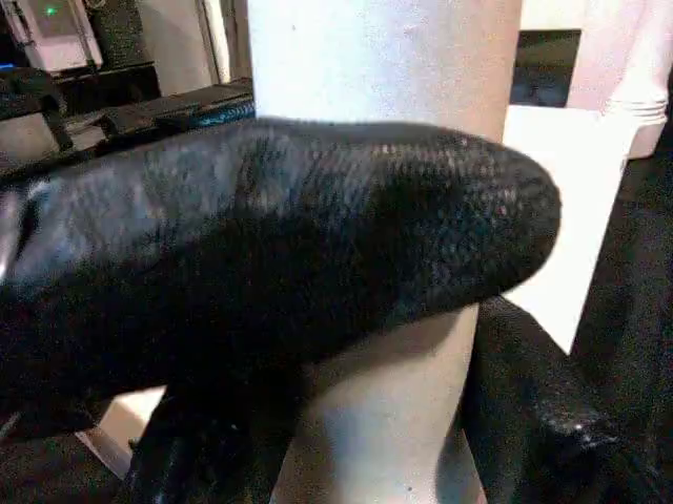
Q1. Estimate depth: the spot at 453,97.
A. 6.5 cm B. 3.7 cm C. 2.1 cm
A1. A.

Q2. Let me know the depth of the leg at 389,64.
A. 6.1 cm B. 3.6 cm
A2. A.

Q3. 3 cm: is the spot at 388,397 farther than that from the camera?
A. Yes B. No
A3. A.

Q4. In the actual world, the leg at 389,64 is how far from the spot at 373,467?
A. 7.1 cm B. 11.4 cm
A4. A.

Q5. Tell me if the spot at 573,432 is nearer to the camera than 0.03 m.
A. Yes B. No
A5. B.

